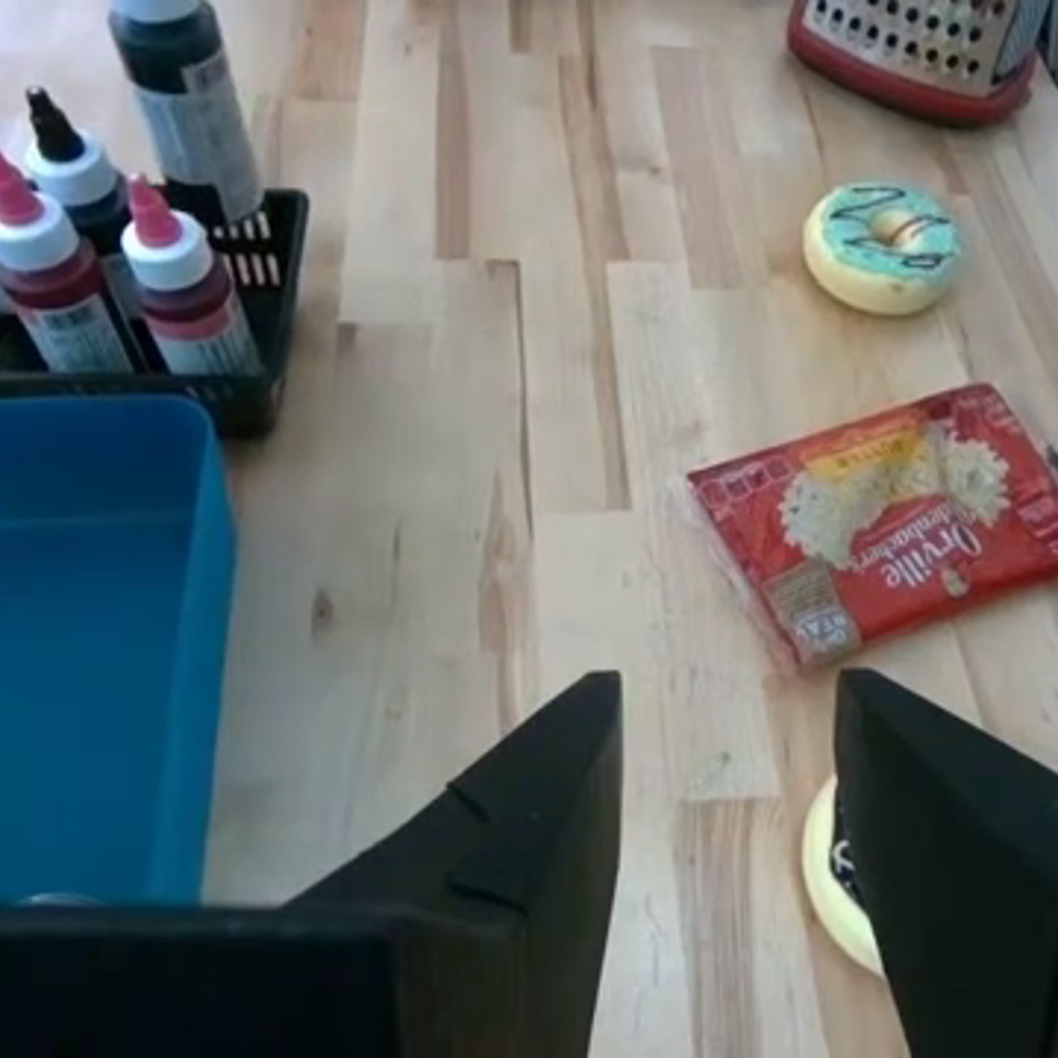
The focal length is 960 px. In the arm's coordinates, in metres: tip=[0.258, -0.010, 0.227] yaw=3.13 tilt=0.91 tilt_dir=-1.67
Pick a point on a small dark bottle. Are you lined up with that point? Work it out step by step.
Small dark bottle: pixel (174, 77)
Spot straight below the gripper: (602, 981)
Gap right in the image ≈ -0.164 m
Gap up in the image ≈ 0.267 m
Image right, in the arm's axes = (cos(yaw), sin(yaw)) = (cos(3.13), sin(3.13)) = (-1.000, 0.012)
Image up, in the arm's axes = (-sin(yaw), cos(yaw)) = (-0.012, -1.000)
Move = gap right × image right + gap up × image up = -0.164 × (-1.000, 0.012) + 0.267 × (-0.012, -1.000) = (0.161, -0.269) m
Goal = tip + move = (0.258, -0.010) + (0.161, -0.269) = (0.419, -0.279) m
Length of the move = √(0.161² + (-0.269)²) = 0.313 m
Lined up (within 0.02 m)? 0.313 ≥ 0.02, so no
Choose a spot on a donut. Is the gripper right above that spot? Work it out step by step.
Donut: pixel (880, 230)
Spot straight below the gripper: (602, 981)
Gap right in the image ≈ 0.134 m
Gap up in the image ≈ 0.355 m
Image right, in the arm's axes = (cos(yaw), sin(yaw)) = (cos(3.13), sin(3.13)) = (-1.000, 0.012)
Image up, in the arm's axes = (-sin(yaw), cos(yaw)) = (-0.012, -1.000)
Move = gap right × image right + gap up × image up = 0.134 × (-1.000, 0.012) + 0.355 × (-0.012, -1.000) = (-0.138, -0.353) m
Goal = tip + move = (0.258, -0.010) + (-0.138, -0.353) = (0.120, -0.363) m
Length of the move = √((-0.138)² + (-0.353)²) = 0.379 m
Lined up (within 0.02 m)? 0.379 ≥ 0.02, so no
